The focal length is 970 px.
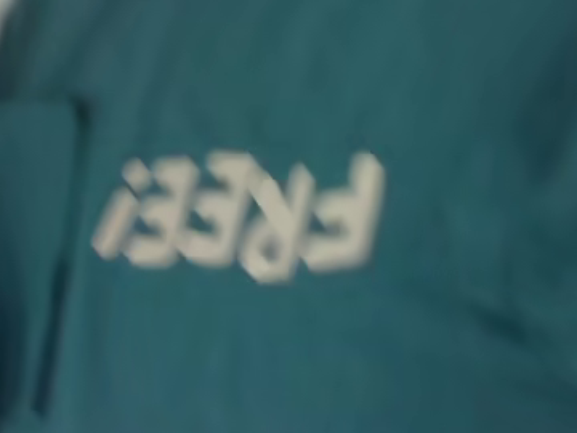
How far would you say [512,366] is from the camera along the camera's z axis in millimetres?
327

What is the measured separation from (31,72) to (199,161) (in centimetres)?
18.8

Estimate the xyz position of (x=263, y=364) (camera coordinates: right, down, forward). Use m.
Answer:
(-0.010, 0.061, 0.403)

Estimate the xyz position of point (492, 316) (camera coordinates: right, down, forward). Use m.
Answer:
(0.071, 0.035, 0.338)

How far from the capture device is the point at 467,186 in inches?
14.39

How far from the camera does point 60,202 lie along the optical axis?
53.9 cm

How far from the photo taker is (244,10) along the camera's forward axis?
495 millimetres

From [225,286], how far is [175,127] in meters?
0.11

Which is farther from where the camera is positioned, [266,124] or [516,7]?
[266,124]

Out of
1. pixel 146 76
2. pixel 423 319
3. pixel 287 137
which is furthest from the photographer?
pixel 146 76

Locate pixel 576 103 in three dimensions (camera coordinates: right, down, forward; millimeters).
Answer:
(102, -40, 344)

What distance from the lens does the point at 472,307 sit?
0.34m

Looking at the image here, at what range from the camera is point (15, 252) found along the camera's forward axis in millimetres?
543

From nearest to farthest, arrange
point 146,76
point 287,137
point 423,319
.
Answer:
point 423,319 → point 287,137 → point 146,76

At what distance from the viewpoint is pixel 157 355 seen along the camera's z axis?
447 mm

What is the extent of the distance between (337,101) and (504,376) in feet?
0.50

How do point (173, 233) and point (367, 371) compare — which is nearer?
point (367, 371)

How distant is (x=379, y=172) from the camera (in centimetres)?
39.7

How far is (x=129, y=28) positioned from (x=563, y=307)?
1.098ft

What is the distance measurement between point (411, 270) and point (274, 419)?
8.2 cm

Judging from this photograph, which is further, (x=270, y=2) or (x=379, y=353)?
(x=270, y=2)

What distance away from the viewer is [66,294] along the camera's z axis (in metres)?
0.51

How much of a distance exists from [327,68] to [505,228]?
131mm
